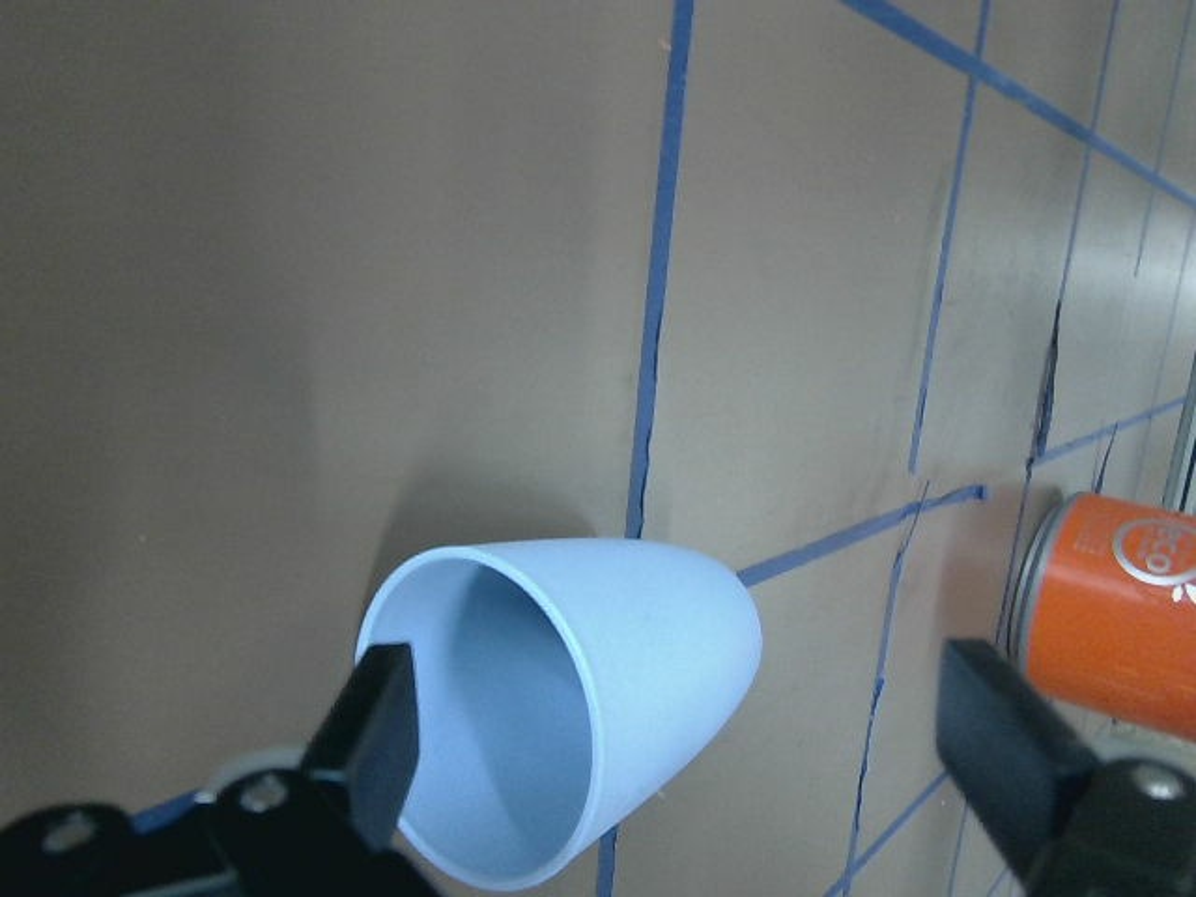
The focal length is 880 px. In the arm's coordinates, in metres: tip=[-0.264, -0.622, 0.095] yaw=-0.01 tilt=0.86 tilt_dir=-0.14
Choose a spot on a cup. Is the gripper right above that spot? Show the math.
Cup: pixel (583, 664)
Where the gripper would land: (451, 558)
Gap right in the picture: about 0.004 m
Gap up in the picture: about -0.015 m
Picture right, in the arm's axes = (cos(yaw), sin(yaw)) = (cos(-0.01), sin(-0.01)) = (1.000, -0.010)
Picture up, in the arm's axes = (-sin(yaw), cos(yaw)) = (0.010, 1.000)
Move = gap right * picture right + gap up * picture up = 0.004 * (1.000, -0.010) + (-0.015) * (0.010, 1.000) = (0.004, -0.015) m
Target = tip + move = (-0.264, -0.622) + (0.004, -0.015) = (-0.260, -0.637) m
Length of the move = sqrt(0.004^2 + (-0.015)^2) = 0.016 m
Lined up (within 0.02 m)? 0.016 < 0.02, so yes
